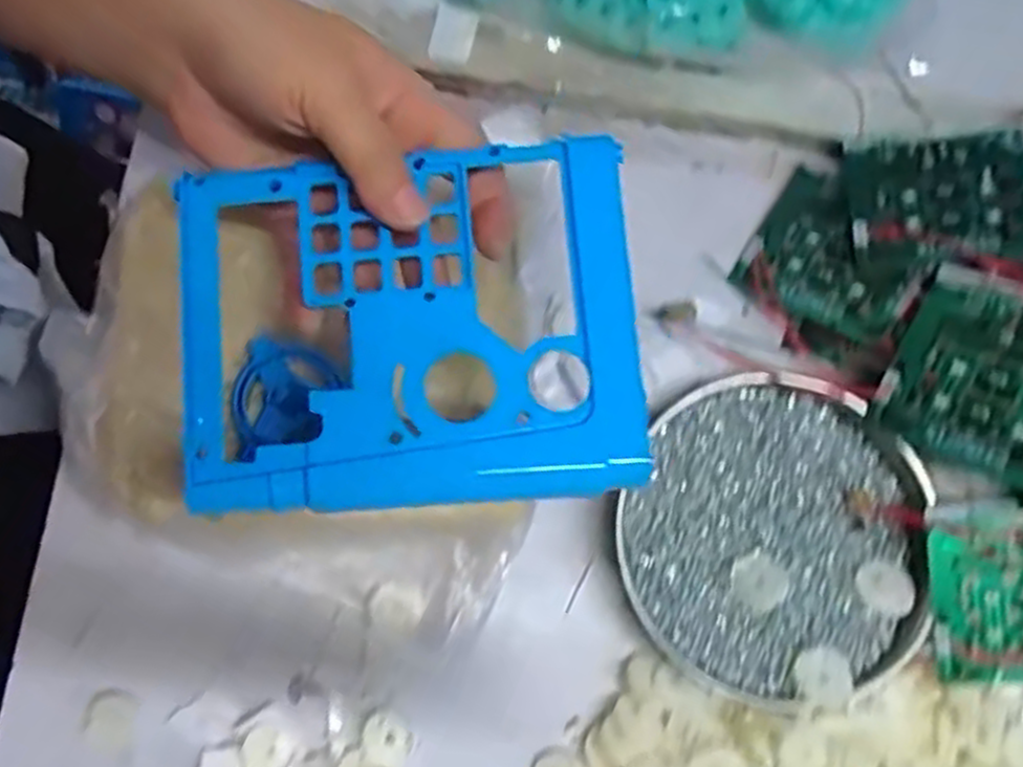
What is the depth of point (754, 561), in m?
0.35
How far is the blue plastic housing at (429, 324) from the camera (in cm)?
29.7
